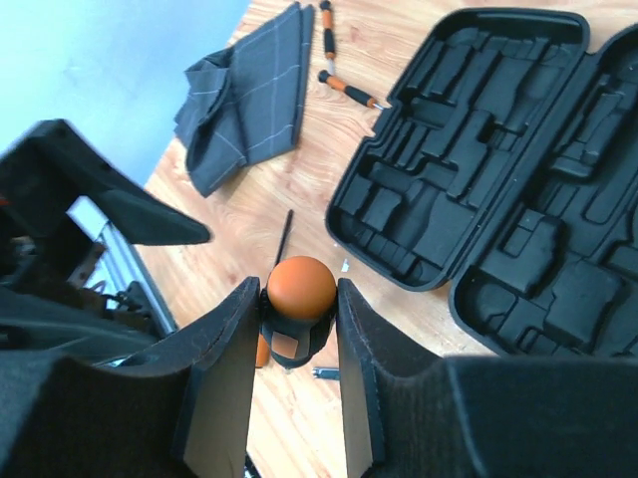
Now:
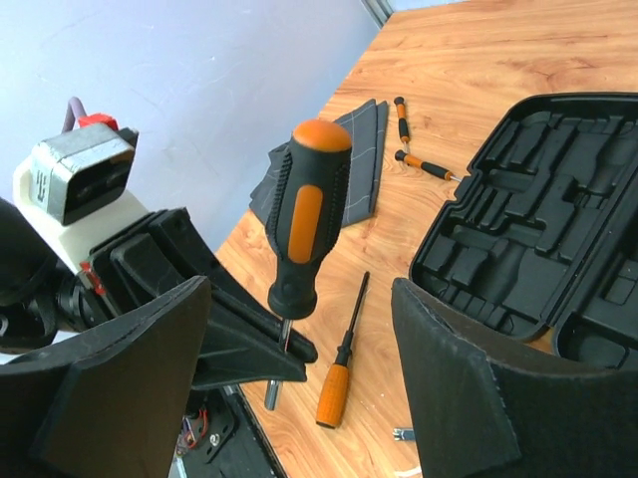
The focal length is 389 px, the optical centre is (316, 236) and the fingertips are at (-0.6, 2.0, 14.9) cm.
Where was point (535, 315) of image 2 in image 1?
[440, 263]
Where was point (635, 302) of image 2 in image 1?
[528, 253]
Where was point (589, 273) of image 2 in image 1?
[490, 224]
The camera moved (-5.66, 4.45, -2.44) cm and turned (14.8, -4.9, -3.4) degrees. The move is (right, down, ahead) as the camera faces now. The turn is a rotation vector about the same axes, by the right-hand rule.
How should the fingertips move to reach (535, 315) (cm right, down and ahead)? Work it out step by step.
In image 1: (440, 263)
Lens distortion: small
Corrected for the turn = (440, 263) rotated by (-14.8, 4.9, 3.4) degrees = (481, 380)
Disparity in y = 380 − 315 = 65 px
Pixels from centre = 380 − 236 = 144 px
Depth = (focal length × move down − pixels from centre × move ahead) / disparity = (389 × 4.45 − 144 × (-2.44)) / 65 = (1731.05 − (-351.36)) / 65 = 2082.41 / 65 = 32.0 cm
Right of the camera ≈ 18.3 cm
Down from the camera ≈ 6.6 cm
From the fingertips = (right, down, depth) − fingertips = (18.3, 6.6, 32.0) − (-0.6, 2.0, 14.9) = (18.9, 4.6, 17.1) cm
Between the fingers? no
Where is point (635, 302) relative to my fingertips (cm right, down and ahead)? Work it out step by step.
In image 1: (528, 253)
Lens distortion: small
Corrected for the turn = (528, 253) rotated by (-14.8, 4.9, 3.4) degrees = (582, 376)
Disparity in y = 376 − 302 = 74 px
Pixels from centre = 376 − 236 = 140 px
Depth = (focal length × move down − pixels from centre × move ahead) / disparity = (389 × 4.45 − 140 × (-2.44)) / 74 = (1731.05 − (-341.6)) / 74 = 2072.65 / 74 = 28.0 cm
Right of the camera ≈ 23.3 cm
Down from the camera ≈ 4.8 cm
From the fingertips = (right, down, depth) − fingertips = (23.3, 4.8, 28.0) − (-0.6, 2.0, 14.9) = (23.9, 2.8, 13.1) cm
Between the fingers? no
